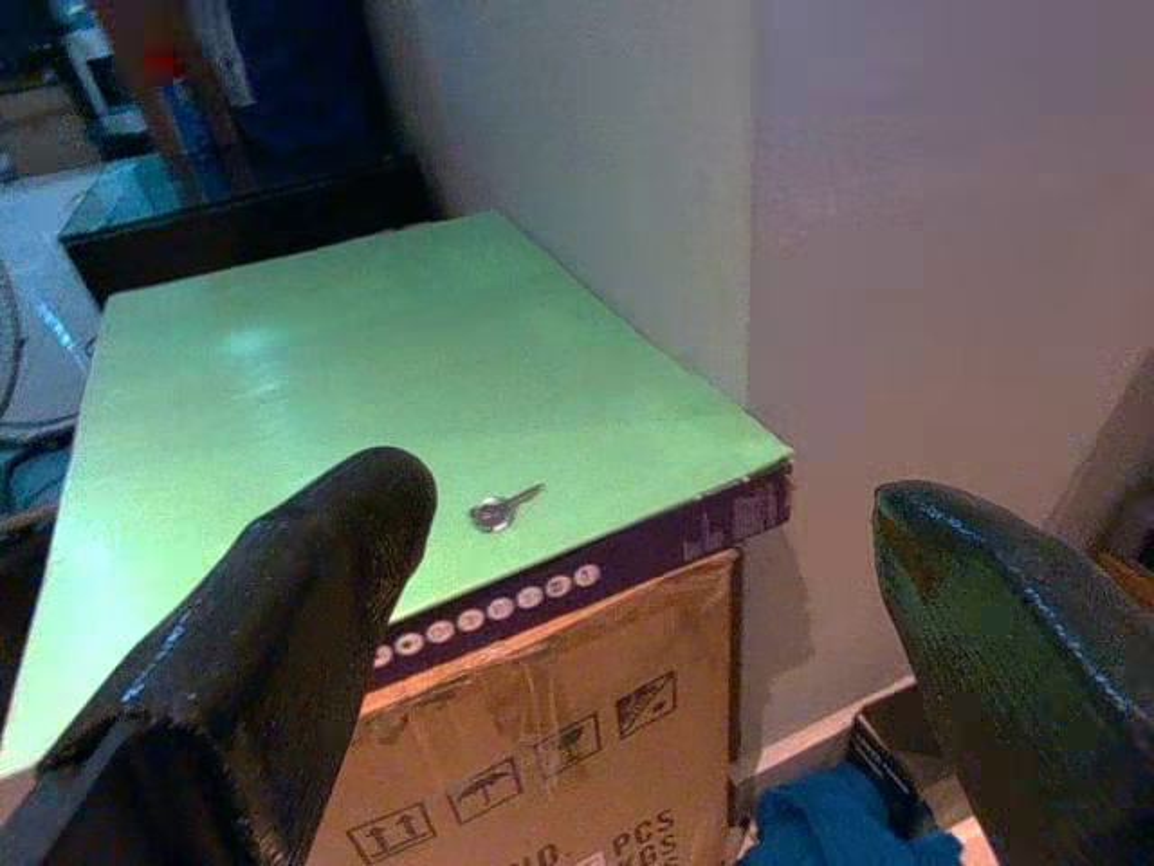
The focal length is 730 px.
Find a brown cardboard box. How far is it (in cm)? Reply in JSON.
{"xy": [567, 744], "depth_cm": 49.3}
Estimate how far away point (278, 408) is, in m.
0.582
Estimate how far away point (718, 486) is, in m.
0.453
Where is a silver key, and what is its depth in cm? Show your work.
Pixel: (494, 513)
Edge pixels: (478, 526), (535, 485)
Apparent span = sqrt((535 - 478)^2 + (526 - 485)^2) = 70 px
Real span ≈ 4.6 cm
Distance = focal length * real span / apparent span = 730 * 4.6 / 70 = 48.0 cm
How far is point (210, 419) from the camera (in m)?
0.580
